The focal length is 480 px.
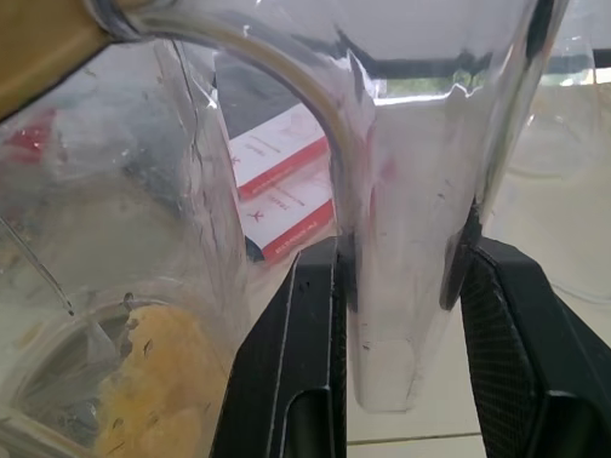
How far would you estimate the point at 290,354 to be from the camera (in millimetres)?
63

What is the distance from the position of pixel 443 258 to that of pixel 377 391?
51mm

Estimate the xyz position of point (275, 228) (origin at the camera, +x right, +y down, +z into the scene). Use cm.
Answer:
(-2.3, -0.1, 38.2)

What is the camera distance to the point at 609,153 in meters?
0.468

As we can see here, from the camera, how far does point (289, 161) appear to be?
0.424 m

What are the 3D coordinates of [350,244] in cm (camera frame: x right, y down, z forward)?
(0.8, 0.3, 8.2)

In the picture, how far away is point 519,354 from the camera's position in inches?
2.38

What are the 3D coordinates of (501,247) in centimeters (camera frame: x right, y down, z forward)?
(3.5, 0.3, 8.3)

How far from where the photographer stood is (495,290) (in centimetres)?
7.1

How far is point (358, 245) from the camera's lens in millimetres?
81

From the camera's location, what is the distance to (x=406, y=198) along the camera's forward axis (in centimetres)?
7.3

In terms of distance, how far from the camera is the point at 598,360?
0.198ft

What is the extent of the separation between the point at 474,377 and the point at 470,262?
20 mm

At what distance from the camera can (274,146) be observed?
432 mm
